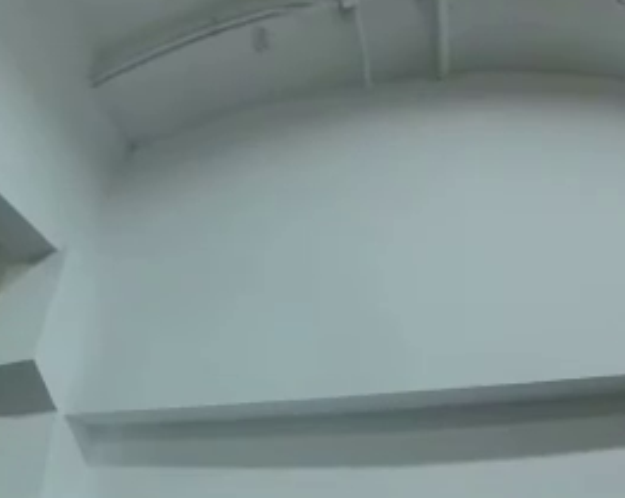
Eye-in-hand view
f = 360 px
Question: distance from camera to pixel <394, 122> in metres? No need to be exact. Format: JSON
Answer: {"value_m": 1.7}

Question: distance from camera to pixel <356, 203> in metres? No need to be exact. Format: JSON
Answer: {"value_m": 1.4}

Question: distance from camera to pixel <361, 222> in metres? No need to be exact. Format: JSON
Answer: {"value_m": 1.3}

